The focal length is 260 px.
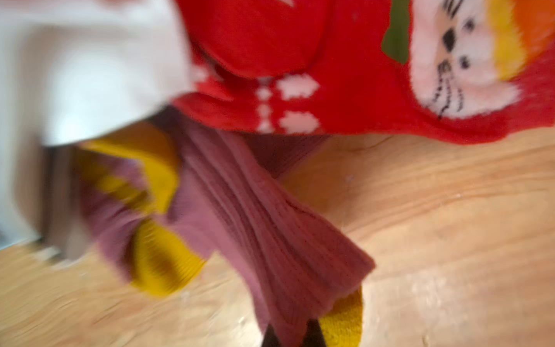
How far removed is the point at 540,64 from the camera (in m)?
0.097

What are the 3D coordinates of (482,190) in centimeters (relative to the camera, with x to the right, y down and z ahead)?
(9.7, 0.7, 11.7)

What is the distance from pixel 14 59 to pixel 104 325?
18.9cm

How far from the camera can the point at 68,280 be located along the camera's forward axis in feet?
0.661

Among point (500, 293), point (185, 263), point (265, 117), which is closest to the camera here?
point (265, 117)

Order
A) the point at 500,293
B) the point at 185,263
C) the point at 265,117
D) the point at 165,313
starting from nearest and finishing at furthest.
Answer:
the point at 265,117, the point at 500,293, the point at 185,263, the point at 165,313

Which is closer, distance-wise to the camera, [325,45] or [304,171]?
[325,45]

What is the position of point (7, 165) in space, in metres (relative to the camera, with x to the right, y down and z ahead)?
(-0.085, -0.003, 0.088)

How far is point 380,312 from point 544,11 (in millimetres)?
145

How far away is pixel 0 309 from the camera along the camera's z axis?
0.748ft

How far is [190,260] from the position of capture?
0.159m

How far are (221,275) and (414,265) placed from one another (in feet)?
0.364

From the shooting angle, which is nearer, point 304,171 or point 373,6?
point 373,6

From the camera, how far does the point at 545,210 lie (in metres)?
0.111

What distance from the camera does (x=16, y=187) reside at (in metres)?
0.094

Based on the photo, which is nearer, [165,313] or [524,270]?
[524,270]

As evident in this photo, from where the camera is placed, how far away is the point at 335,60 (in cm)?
11.0

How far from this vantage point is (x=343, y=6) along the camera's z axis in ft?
0.352

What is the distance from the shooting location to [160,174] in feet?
0.375

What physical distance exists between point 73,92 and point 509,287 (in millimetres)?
195

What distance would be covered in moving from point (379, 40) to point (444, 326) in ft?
0.451

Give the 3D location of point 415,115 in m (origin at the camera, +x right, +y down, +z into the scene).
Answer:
(0.060, -0.023, 0.108)

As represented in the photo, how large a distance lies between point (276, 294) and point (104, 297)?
6.63 inches
